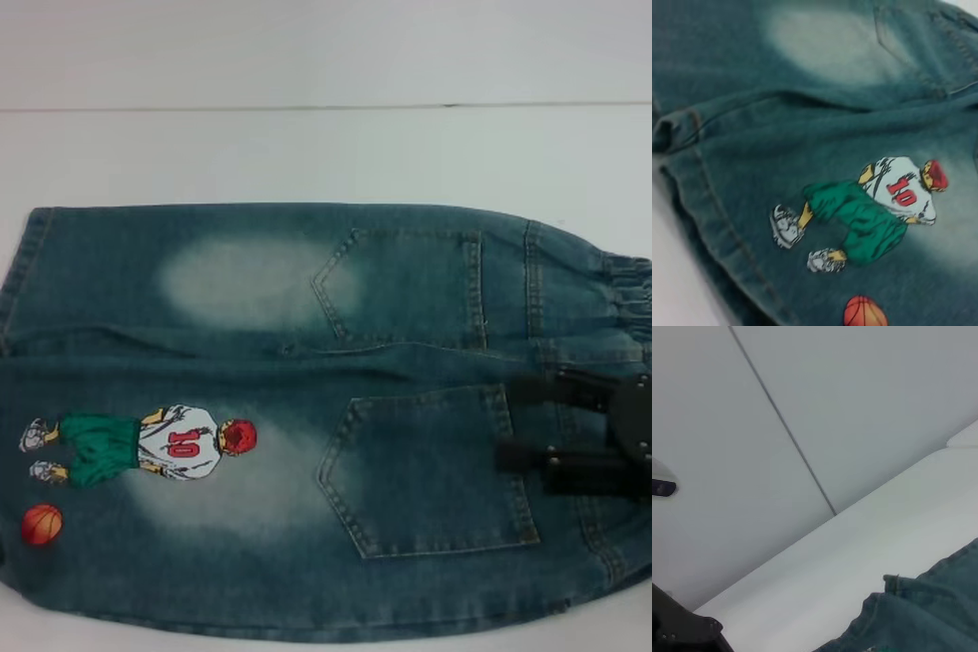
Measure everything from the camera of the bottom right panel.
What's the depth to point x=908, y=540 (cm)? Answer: 70.3 cm
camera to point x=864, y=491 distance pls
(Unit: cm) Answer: 93.8 cm
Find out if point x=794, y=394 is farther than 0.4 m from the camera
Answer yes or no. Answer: yes
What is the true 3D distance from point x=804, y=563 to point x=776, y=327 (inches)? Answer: 13.1 in
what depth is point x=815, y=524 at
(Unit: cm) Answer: 91.9 cm
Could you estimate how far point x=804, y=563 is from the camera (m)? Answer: 0.805 m
